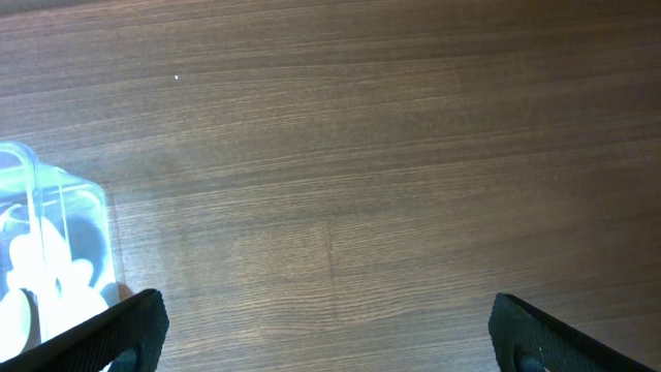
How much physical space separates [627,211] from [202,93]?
465mm

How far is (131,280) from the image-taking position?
1.049 feet

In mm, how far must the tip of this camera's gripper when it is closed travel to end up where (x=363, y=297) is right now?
243

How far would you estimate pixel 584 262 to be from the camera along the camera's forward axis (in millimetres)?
337

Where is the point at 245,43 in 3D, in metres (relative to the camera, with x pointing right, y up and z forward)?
(-0.091, 0.156, 0.369)

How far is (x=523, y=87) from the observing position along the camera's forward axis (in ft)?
1.21

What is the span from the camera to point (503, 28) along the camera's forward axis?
38.3 centimetres

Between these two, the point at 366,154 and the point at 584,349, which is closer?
the point at 584,349

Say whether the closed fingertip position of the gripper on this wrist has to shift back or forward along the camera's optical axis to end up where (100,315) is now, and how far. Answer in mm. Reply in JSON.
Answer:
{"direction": "back", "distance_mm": 20}

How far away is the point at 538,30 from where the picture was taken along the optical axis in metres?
0.38

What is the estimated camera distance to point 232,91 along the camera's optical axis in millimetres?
358

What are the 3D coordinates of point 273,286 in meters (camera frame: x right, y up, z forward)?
(-0.052, -0.098, 0.323)

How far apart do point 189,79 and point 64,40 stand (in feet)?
0.48

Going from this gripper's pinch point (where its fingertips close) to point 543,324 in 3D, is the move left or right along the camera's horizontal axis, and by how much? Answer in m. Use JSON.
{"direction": "right", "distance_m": 0.048}

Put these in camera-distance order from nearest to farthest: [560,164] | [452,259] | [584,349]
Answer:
[584,349]
[452,259]
[560,164]

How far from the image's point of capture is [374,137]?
0.35m

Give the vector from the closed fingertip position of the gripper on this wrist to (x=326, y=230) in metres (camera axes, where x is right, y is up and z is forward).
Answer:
(0.000, -0.011, 0.240)

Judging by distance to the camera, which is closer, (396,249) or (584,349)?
(584,349)

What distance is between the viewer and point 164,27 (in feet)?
1.21

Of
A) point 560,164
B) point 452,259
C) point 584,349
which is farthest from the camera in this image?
point 560,164

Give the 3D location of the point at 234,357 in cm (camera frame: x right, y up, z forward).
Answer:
(-8.6, -16.1, 31.1)

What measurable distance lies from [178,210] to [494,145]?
1.099 ft

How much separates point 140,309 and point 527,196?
36.8 cm

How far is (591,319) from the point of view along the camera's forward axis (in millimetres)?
327

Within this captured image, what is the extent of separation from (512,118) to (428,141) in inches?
3.90

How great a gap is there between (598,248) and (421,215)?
0.18 m

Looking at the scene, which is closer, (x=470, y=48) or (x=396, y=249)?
(x=396, y=249)
